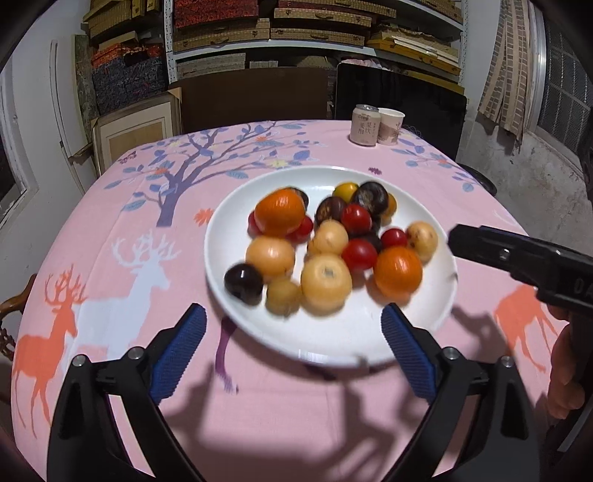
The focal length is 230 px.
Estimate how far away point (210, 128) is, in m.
1.104
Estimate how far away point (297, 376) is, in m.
0.154
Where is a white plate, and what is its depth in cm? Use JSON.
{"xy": [348, 337], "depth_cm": 16.8}
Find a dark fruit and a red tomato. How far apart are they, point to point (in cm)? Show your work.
Dark fruit: pixel (244, 281), depth: about 16.7 cm
Red tomato: pixel (359, 255), depth: about 18.4 cm
Gap across the image: about 9.4 cm
Depth gap = 18.4 - 16.7 = 1.7 cm
Total distance = sqrt(gap across the image^2 + depth gap^2) = sqrt(9.4^2 + 1.7^2) = 9.6 cm
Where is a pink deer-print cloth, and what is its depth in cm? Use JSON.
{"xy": [254, 414], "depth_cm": 13.0}
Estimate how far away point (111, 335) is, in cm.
15.5
